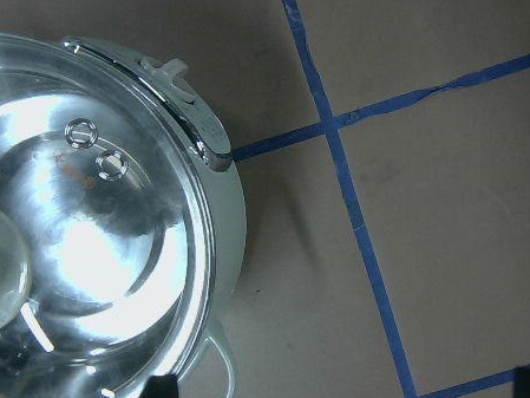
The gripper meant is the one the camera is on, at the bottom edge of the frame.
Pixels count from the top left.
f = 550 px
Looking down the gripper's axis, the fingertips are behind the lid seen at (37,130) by 221 mm.
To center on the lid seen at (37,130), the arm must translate left.
